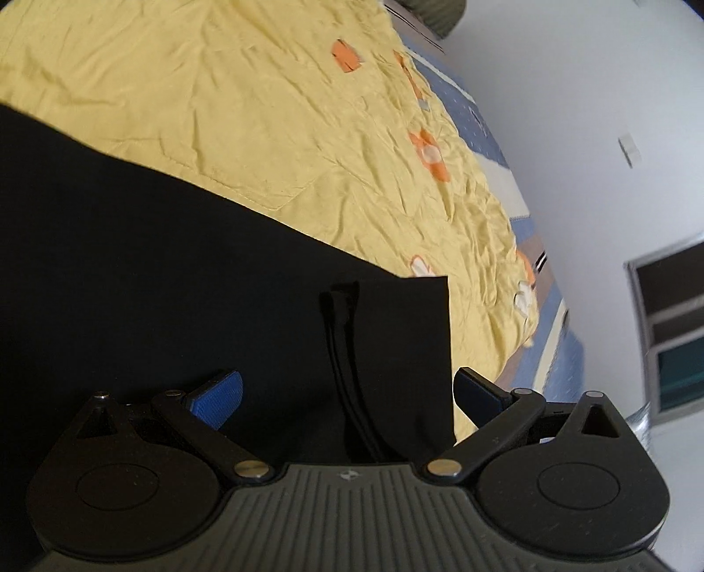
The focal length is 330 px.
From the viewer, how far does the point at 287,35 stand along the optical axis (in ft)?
0.865

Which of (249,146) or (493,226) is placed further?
(493,226)

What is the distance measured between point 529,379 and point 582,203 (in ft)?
4.256

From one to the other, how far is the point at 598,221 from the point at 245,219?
1832mm

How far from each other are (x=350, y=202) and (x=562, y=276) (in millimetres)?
1729

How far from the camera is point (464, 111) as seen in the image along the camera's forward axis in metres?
1.020

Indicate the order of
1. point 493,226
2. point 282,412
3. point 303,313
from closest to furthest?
1. point 282,412
2. point 303,313
3. point 493,226

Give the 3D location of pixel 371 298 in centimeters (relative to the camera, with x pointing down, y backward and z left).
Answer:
(0.4, -20.9, -1.4)

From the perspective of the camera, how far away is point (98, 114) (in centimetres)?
12.1

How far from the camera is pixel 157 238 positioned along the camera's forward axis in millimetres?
131

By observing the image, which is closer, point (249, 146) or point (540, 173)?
point (249, 146)

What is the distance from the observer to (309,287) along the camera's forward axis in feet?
0.622

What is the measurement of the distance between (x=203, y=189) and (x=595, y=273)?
187.6 centimetres

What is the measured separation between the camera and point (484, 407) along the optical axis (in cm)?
10.5

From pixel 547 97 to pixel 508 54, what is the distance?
35.9 centimetres

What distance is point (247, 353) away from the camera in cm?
15.1

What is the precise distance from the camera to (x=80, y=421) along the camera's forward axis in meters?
0.065

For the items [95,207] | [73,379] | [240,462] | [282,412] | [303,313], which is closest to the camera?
[240,462]

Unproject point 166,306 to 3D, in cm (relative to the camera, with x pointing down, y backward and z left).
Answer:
(0.6, -12.7, 7.9)

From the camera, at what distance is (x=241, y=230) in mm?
164

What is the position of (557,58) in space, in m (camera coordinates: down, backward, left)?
(-1.316, -1.210, -1.170)

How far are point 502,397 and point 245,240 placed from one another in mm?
139

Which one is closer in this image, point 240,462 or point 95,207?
point 240,462
